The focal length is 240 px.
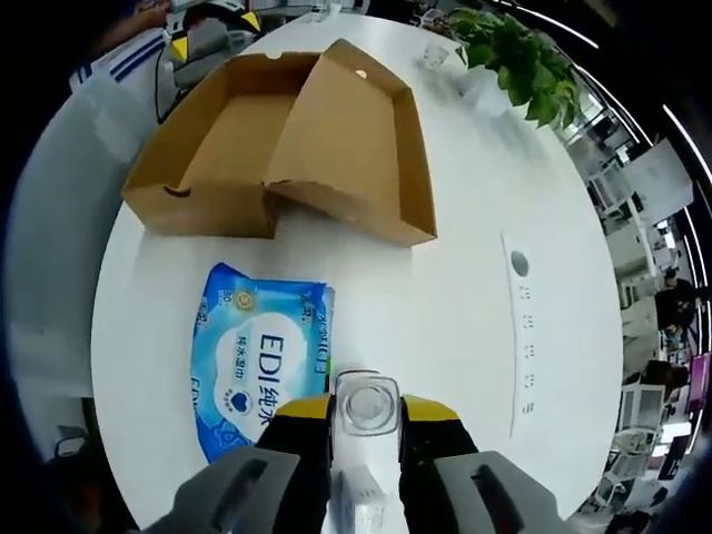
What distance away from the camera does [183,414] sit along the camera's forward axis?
0.510 feet

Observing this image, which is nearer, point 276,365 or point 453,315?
point 276,365

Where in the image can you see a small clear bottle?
(367, 406)

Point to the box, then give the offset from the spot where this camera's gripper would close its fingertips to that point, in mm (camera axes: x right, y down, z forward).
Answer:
(278, 145), offset (-80, -165, 23)

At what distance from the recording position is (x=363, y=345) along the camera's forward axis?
0.219m

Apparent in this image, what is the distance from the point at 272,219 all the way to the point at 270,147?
0.134m

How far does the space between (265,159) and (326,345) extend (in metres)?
0.233

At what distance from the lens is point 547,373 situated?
268 millimetres

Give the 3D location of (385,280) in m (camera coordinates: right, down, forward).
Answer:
(0.019, -0.005, 0.241)

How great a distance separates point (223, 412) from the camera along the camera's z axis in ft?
0.471

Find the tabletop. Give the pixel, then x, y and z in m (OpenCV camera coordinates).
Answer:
(445, 334), at (0.085, 0.052, 0.242)

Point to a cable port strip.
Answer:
[520,334]

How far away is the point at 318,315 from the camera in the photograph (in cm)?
17.8

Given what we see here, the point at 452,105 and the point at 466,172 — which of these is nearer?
the point at 466,172

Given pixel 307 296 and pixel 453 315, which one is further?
pixel 453 315

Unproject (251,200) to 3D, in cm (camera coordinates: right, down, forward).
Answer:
(-8.7, -6.5, 15.6)

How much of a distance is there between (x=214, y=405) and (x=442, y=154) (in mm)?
429

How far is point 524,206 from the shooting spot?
0.343 m

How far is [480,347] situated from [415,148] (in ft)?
0.837

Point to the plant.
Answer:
[514,61]

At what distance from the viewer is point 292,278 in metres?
0.219

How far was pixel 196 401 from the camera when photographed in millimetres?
140
